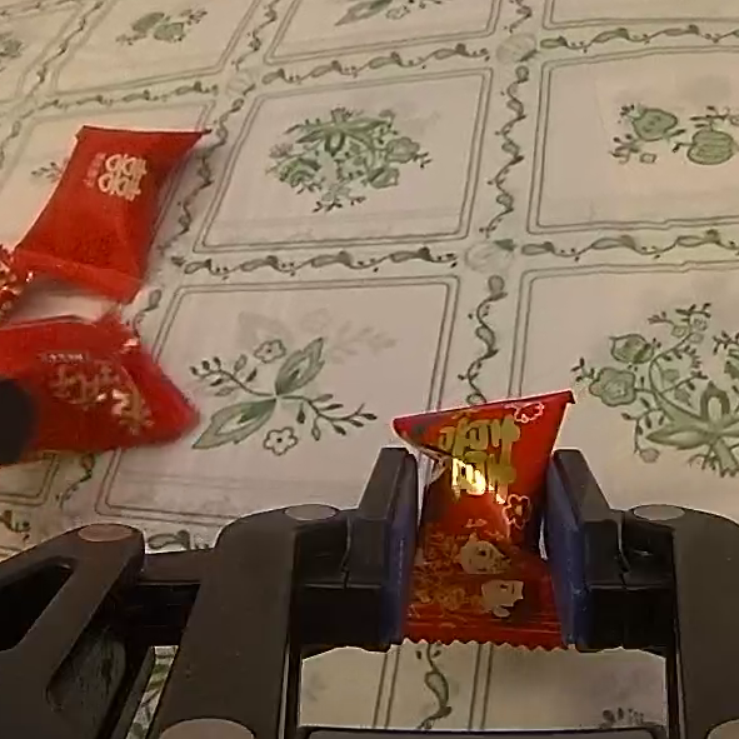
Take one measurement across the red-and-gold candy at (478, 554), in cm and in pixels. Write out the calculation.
True span ≈ 3.7 cm
Opposite edges: (476, 642), (483, 404)
Span in the image = sqrt((483 - 476)^2 + (642 - 404)^2) = 238 px
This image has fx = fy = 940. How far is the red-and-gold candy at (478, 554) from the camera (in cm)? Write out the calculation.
Depth = focal length * true span / span in the image = 940 * 3.7 / 238 = 14.6 cm
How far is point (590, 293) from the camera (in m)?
0.233
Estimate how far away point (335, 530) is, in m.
0.101
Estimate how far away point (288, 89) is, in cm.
31.9
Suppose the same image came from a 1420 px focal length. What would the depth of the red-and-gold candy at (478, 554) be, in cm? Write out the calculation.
Depth = focal length * true span / span in the image = 1420 * 3.7 / 238 = 22.1 cm
